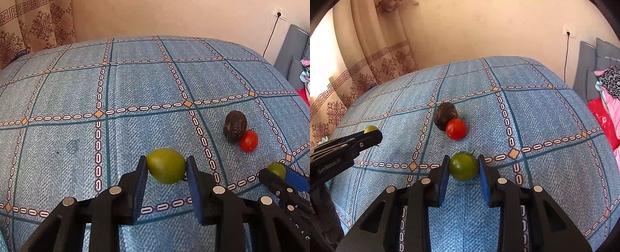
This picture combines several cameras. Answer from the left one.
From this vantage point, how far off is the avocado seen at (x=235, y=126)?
It's about 6.6 inches away.
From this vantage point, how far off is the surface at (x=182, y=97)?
It's about 9.2 inches away.
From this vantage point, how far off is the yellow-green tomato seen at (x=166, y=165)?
It's about 4.2 inches away.
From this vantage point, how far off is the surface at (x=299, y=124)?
It's about 8.1 inches away.
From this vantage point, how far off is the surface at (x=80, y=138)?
It's about 7.1 inches away.
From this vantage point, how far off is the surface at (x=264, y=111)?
It's about 8.6 inches away.
